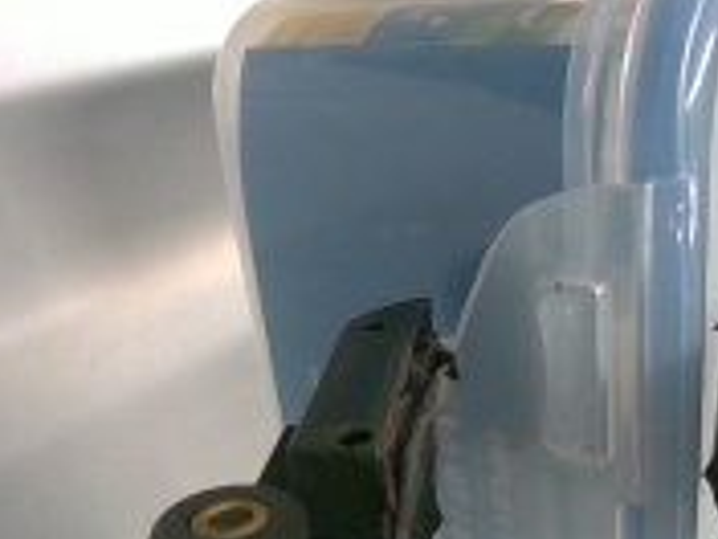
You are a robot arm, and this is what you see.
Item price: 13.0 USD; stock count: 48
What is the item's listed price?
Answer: The listed price is 13.0 USD.
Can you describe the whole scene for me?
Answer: A clear plastic container with a flap on its side fills much of the right half, and a blue panel shows on it. A dark gripper part with small holes and a brass-coloured ring reaches in from the bottom. The background on the left is a plain, pale grey and white surface.
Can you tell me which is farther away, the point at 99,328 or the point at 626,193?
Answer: The farther one is the point at 99,328.
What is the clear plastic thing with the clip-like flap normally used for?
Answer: Storing food or small items
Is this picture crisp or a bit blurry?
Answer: It is a bit blurry, with soft edges and little fine detail.
